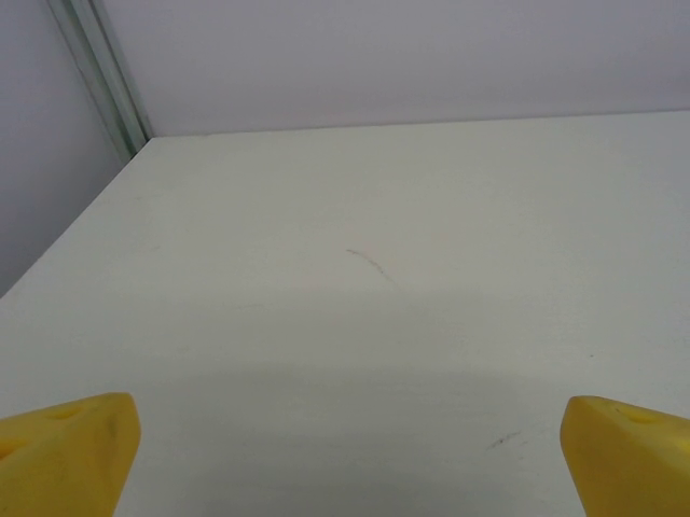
the faint dark scratch at x=372, y=263 vs the spot at x=567, y=115 farther - The spot at x=567, y=115.
more remote of the spot at x=306, y=149 and the spot at x=78, y=427 - The spot at x=306, y=149.
estimated depth of the spot at x=17, y=436 - 72 mm.
d(the faint dark scratch at x=372, y=263, the spot at x=17, y=436) - 206 mm.
the spot at x=150, y=25 depth estimate - 410 mm.
estimated depth of the spot at x=215, y=263 - 276 mm.
